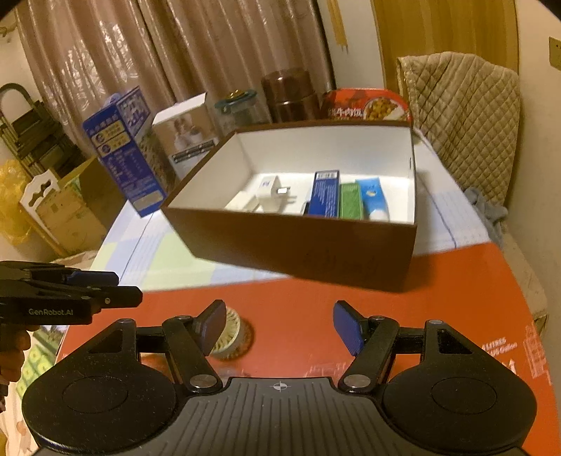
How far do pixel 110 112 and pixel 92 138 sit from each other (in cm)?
7.0

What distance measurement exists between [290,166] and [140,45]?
1.337 metres

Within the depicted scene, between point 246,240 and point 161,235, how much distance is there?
273 millimetres

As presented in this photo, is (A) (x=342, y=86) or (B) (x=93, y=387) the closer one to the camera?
(B) (x=93, y=387)

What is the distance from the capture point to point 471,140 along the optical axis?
547mm

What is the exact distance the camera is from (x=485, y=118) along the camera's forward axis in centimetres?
49.6

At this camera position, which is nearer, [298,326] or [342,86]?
[298,326]

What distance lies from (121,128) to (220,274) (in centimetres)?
36.1

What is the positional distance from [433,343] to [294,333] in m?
0.254

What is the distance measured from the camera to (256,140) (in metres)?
0.495

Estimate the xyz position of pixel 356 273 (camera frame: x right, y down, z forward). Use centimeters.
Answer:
(9.1, 3.6, 30.1)

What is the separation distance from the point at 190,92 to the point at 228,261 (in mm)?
1278

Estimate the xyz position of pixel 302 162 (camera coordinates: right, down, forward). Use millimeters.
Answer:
(46, -158, 499)

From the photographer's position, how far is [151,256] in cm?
47.5

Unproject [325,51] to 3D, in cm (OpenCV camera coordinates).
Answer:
(24.2, -100.1, 109.0)

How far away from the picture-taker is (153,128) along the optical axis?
502mm

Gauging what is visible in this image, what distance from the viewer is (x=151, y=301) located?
1.309 ft

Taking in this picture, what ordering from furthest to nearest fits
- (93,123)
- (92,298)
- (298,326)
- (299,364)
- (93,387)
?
1. (93,123)
2. (298,326)
3. (299,364)
4. (92,298)
5. (93,387)

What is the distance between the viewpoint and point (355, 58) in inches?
28.00

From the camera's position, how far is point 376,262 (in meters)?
0.273

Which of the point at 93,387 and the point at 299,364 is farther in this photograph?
the point at 299,364

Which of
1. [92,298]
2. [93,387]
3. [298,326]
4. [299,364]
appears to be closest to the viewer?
[93,387]

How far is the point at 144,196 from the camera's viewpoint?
0.545m
